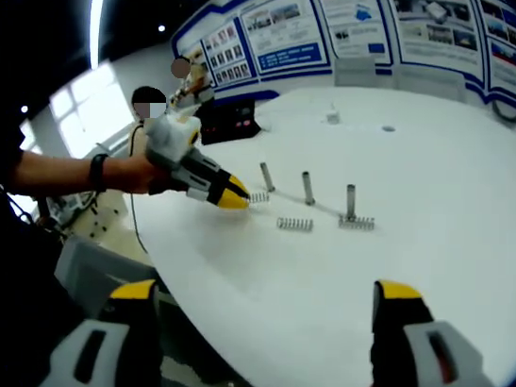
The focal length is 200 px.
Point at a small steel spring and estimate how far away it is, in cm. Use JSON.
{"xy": [284, 222], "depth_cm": 29.8}
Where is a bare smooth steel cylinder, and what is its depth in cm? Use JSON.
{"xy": [305, 175], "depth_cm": 28.5}
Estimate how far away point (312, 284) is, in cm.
20.9
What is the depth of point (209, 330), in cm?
18.6
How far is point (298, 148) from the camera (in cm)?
48.0
